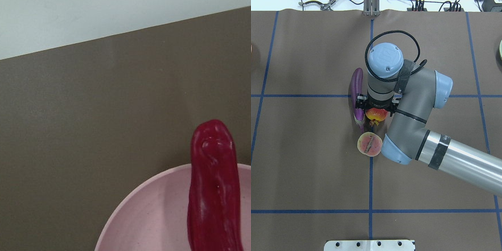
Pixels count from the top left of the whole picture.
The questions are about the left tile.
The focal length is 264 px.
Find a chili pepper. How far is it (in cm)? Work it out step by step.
Pixel: (215, 189)
Opposite edges: (190, 187), (239, 184)
Size in the image = sqrt((239 - 190)^2 + (187 - 184)^2) = 49 px
True size ≈ 3.2 cm
Depth = focal length * true size / size in the image = 264 * 3.2 / 49 = 17.2 cm
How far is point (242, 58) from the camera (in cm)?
23.6
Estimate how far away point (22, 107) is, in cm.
29.1
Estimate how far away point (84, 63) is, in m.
0.279
